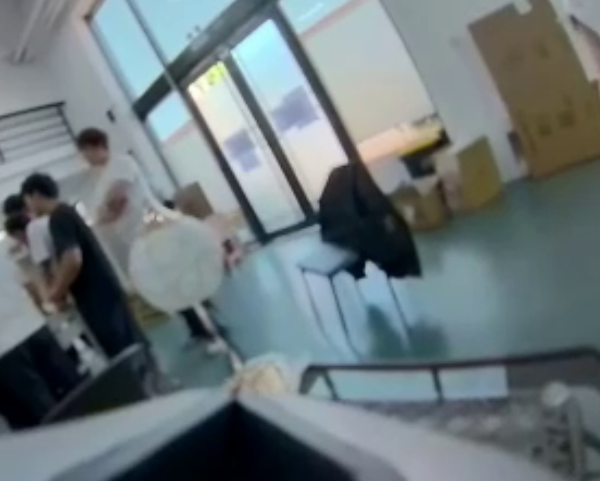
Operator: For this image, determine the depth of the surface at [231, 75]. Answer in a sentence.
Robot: The surface at [231, 75] appears at a camera distance of 339cm.
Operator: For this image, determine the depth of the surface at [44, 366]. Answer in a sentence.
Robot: The surface at [44, 366] appears at a camera distance of 121cm.
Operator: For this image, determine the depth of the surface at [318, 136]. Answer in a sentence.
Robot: The surface at [318, 136] appears at a camera distance of 336cm.
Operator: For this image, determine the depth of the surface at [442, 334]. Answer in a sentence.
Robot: The surface at [442, 334] appears at a camera distance of 144cm.
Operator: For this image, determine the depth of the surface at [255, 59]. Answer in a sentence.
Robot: The surface at [255, 59] appears at a camera distance of 323cm.
